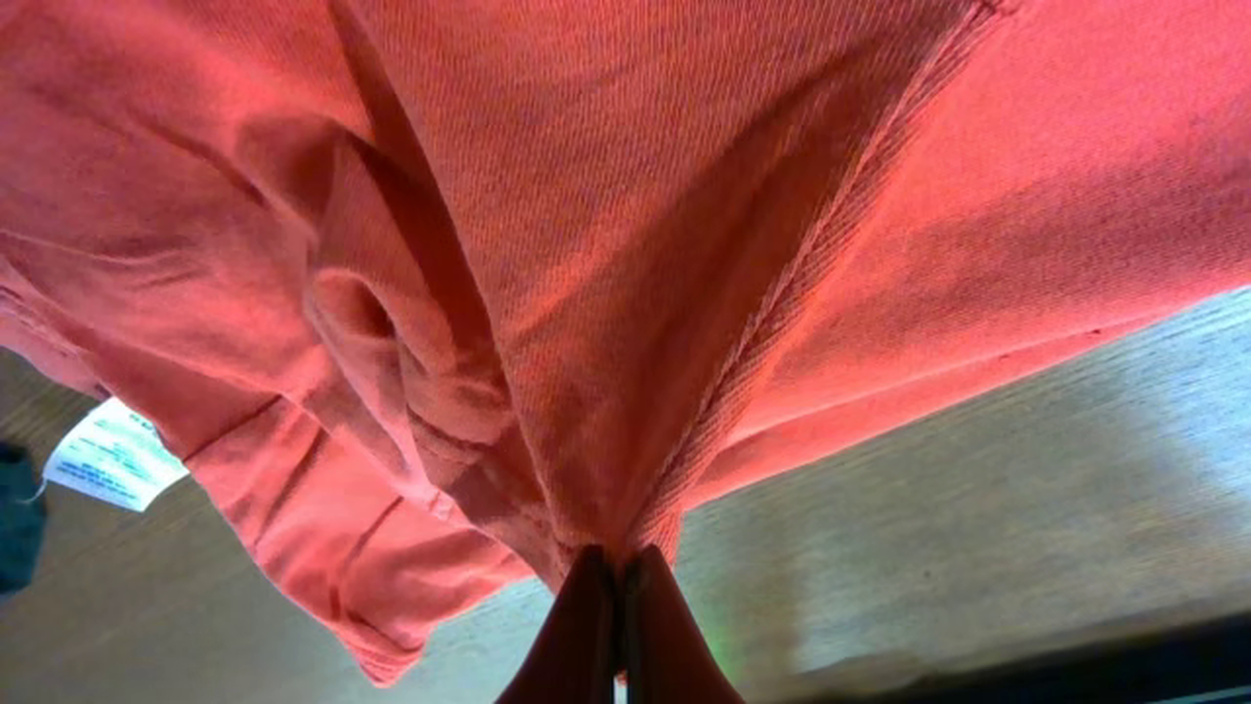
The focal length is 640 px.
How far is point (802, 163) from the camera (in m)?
0.103
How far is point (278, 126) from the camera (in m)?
0.125
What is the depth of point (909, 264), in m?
0.142
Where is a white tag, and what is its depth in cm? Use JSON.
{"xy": [110, 460], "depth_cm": 18.3}
